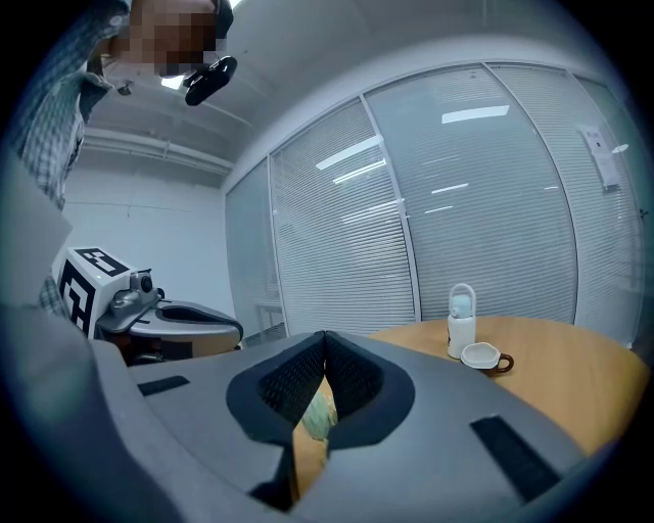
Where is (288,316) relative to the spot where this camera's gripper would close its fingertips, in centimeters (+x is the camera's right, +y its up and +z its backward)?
(-33.8, -45.1, -119.9)

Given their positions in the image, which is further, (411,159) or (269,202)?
(269,202)

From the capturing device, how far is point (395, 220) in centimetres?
82.4

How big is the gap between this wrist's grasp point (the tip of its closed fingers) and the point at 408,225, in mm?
853

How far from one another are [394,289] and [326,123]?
1.378 meters

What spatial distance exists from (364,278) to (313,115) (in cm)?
146.3

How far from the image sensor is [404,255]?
0.811 meters

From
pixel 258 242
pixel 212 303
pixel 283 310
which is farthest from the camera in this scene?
pixel 212 303

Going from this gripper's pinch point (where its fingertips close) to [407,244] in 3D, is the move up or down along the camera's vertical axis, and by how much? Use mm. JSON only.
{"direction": "up", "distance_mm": 135}

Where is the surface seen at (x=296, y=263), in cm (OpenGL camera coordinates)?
(-24.7, -2.8, -122.7)

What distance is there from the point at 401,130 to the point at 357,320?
1.265m

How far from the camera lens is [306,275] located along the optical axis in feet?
3.865

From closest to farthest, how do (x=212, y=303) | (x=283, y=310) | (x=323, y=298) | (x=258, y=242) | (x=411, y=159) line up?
1. (x=411, y=159)
2. (x=323, y=298)
3. (x=283, y=310)
4. (x=258, y=242)
5. (x=212, y=303)

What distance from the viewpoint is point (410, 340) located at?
0.505 metres

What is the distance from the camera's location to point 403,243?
2.659 ft

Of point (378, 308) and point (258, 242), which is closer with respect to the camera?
point (378, 308)

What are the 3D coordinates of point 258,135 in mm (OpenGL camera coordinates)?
(-870, 1557, -1532)

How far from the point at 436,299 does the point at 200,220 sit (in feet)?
8.890

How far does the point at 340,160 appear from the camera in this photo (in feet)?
3.243

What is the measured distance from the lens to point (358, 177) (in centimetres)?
93.0

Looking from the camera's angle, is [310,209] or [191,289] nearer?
[310,209]

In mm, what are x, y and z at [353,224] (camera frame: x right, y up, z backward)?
(163, 226, -965)

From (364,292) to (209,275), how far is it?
200.0 centimetres

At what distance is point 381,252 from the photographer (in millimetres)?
876

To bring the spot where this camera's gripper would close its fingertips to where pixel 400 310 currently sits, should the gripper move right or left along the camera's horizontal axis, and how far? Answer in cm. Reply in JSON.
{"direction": "right", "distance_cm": 42.8}

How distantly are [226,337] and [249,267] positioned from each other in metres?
1.673

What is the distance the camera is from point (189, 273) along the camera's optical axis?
1.595 metres
